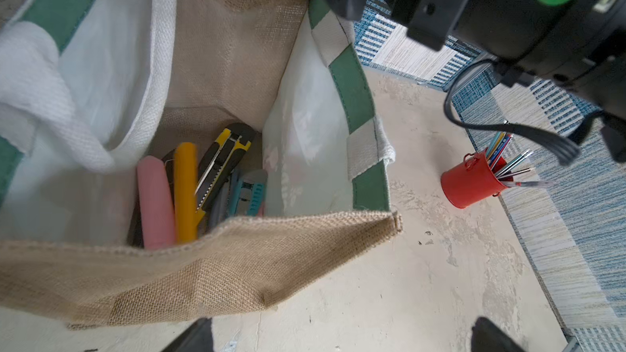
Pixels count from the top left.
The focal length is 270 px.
Q1. Ignoring left-right and up-down, how far ahead of the fingers along the approach axis is the art knife near 225,155?
A: 128 millimeters
B: 253 millimeters
A1. B

Q2. The art knife near 225,155 sideways from the fingers: how far?
A: 151 millimeters left
B: 151 millimeters right
A2. A

